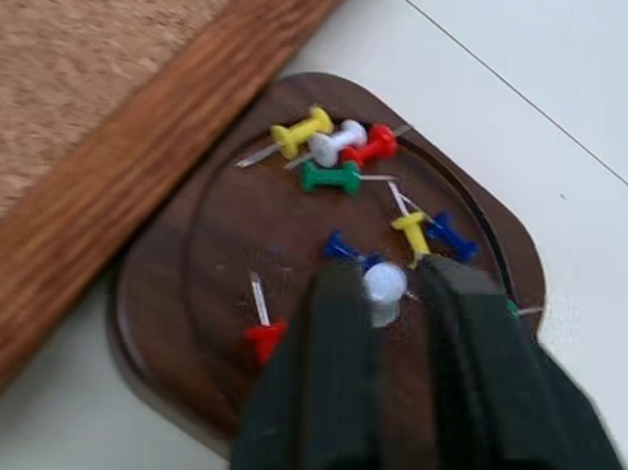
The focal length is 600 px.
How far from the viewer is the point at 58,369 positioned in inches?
4.25

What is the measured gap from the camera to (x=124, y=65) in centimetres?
12.3

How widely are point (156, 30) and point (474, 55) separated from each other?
4.69 inches

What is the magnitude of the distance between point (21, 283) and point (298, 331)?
0.168 feet

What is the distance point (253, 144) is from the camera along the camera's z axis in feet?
0.439

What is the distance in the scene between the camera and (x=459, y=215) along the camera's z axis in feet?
0.520

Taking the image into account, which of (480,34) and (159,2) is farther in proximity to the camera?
(480,34)

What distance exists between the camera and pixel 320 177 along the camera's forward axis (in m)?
0.136

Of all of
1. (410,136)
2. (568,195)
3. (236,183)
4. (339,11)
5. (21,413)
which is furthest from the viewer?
(568,195)

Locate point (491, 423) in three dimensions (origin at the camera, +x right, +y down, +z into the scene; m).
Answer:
(0.018, 0.019, 0.061)

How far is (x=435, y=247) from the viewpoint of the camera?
151mm

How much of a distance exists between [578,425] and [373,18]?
0.496 ft

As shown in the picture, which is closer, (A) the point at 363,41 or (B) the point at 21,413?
(B) the point at 21,413

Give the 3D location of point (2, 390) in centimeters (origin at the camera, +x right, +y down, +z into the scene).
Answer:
(-4.9, 2.5, 9.5)

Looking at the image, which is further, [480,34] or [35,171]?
[480,34]

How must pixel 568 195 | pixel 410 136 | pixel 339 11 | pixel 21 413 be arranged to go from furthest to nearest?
pixel 568 195 > pixel 339 11 > pixel 410 136 > pixel 21 413

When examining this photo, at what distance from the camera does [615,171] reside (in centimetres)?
21.9

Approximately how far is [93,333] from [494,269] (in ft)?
0.327

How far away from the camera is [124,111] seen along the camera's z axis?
117mm

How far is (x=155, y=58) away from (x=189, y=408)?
2.85 inches

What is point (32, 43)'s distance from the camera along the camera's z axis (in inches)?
4.56

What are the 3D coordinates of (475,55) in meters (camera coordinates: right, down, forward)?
(0.057, -0.063, 0.205)
